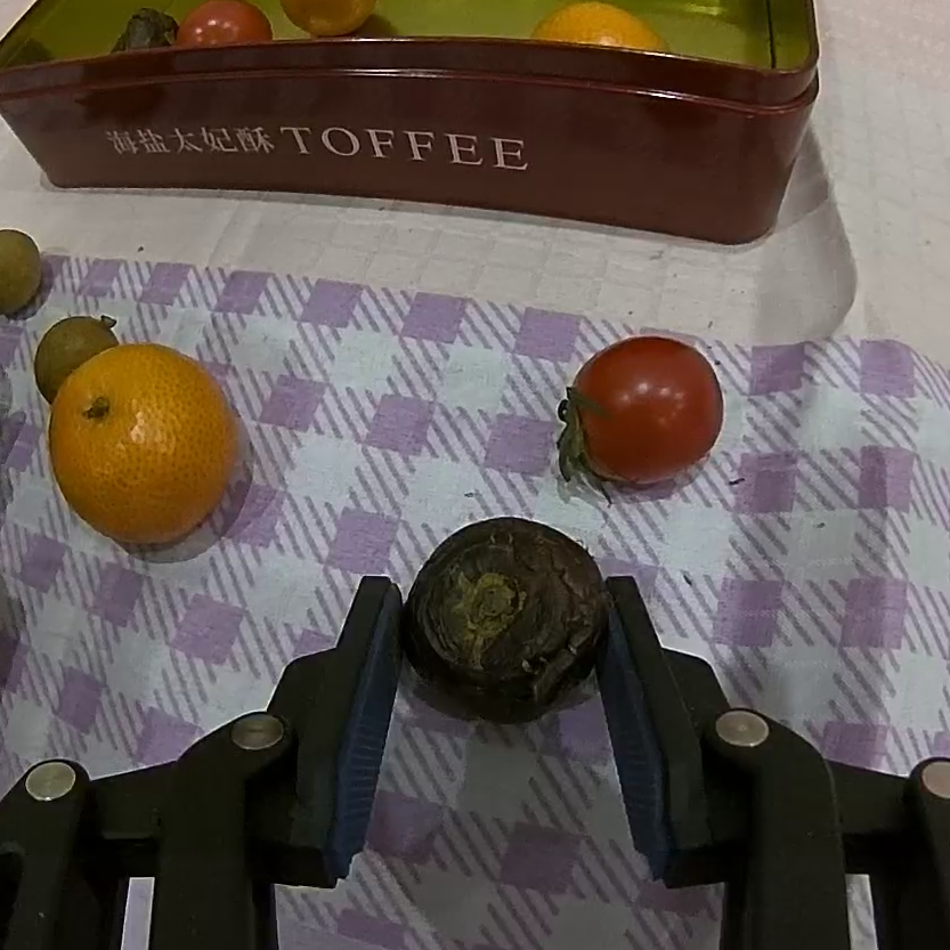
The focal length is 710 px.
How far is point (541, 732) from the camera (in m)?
0.120
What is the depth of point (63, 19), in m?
0.182
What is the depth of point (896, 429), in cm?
12.4
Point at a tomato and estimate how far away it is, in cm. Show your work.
Pixel: (647, 411)
Edges: (559, 412), (723, 412)
Size in the image = 723 − 559 = 164 px
Real size ≈ 3.0 cm
Depth = focal length × real size ÷ size in the image = 710 × 3.0 ÷ 164 = 13.0 cm
